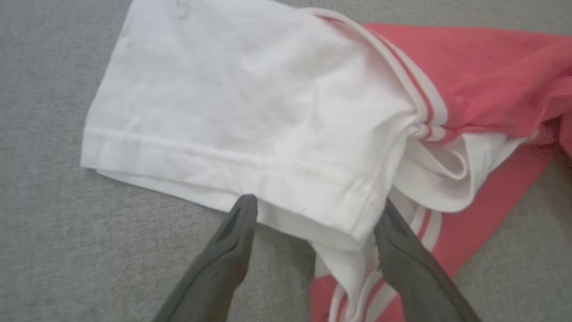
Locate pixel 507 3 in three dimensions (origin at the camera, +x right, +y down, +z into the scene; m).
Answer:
(0.226, -0.162, 0.271)

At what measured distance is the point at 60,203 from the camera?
0.125 m

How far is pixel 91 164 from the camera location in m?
0.132

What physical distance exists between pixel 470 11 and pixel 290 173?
0.866 feet

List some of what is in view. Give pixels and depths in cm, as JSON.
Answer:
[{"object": "white sleeve", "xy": [242, 107], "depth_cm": 12.0}]

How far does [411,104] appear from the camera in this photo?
0.095 meters

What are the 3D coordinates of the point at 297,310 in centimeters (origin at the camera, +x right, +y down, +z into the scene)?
(0.5, 6.2, 11.3)

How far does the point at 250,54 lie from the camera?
0.117 metres

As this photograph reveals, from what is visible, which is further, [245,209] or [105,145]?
[105,145]

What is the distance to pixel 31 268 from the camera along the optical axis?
11.2cm

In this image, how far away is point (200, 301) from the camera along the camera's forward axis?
0.216 ft

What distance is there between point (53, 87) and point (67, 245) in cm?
9.1

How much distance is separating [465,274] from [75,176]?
18.7cm

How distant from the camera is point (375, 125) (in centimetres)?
9.4

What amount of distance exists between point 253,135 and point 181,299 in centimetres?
6.8

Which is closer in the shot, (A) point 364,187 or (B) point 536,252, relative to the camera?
(A) point 364,187

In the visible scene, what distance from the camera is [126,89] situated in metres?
0.134

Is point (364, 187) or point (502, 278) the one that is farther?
point (502, 278)
